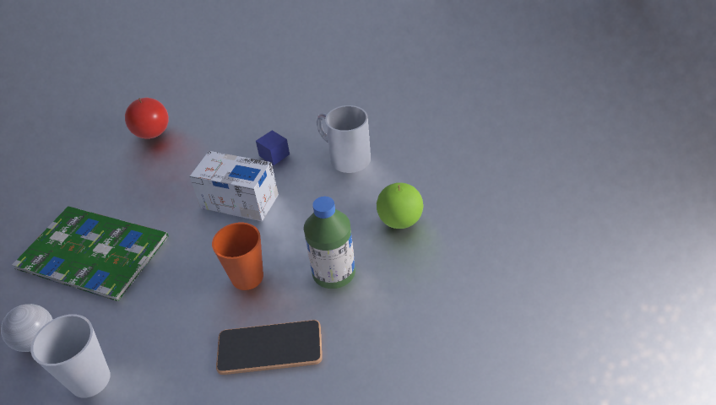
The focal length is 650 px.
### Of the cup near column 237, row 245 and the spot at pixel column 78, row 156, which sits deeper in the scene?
the spot at pixel column 78, row 156

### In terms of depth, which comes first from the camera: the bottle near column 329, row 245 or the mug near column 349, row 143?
the bottle

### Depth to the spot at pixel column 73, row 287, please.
around 1011 millimetres

